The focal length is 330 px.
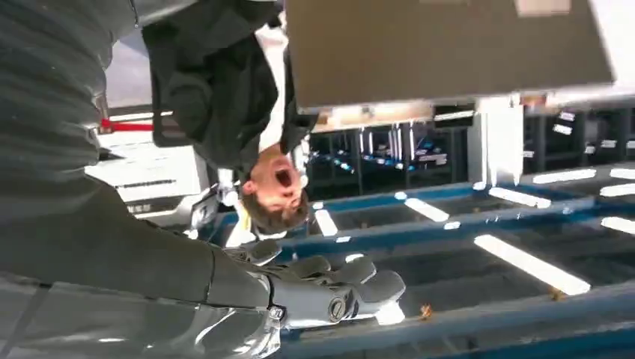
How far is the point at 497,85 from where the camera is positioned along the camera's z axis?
0.332 metres

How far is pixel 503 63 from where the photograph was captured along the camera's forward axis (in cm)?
33.7

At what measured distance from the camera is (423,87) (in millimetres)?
325

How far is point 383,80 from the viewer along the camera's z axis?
1.061ft

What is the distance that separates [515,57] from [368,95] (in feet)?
0.548

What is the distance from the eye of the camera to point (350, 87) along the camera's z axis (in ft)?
1.047

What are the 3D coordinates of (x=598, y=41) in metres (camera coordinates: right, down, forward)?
(0.308, -0.154, 0.352)

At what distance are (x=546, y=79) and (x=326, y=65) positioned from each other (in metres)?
0.232

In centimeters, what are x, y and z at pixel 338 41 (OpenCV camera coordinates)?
(2.0, -14.2, 32.7)

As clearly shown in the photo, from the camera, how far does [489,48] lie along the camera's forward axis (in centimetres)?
33.9

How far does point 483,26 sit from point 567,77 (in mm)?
104

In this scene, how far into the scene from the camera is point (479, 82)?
33.1cm

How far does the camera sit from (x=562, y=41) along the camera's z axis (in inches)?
13.68

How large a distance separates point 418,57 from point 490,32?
87 mm

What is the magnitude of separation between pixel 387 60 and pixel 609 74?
0.245 metres

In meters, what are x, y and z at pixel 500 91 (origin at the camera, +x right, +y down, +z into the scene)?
(0.188, -0.093, 0.332)

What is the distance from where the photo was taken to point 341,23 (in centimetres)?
33.1

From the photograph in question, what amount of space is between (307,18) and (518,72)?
22.7 centimetres
